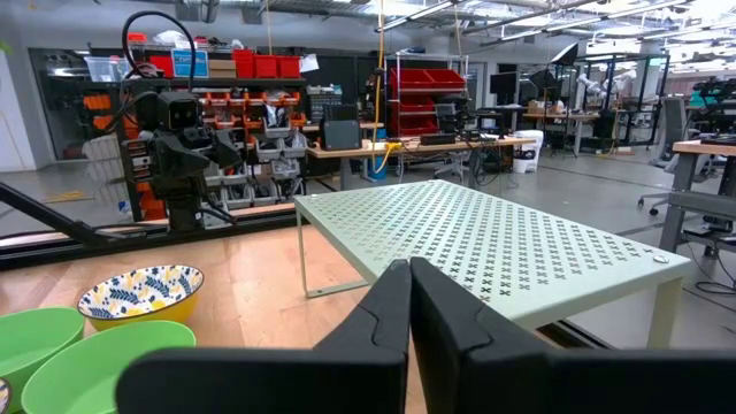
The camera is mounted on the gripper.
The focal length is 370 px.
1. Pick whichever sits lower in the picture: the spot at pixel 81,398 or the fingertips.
the spot at pixel 81,398
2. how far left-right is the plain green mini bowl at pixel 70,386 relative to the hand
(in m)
0.266 meters left
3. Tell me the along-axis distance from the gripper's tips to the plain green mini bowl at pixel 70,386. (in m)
0.145 meters
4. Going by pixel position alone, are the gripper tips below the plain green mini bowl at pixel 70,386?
no
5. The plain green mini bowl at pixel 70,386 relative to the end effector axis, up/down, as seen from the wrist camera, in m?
0.197 meters down
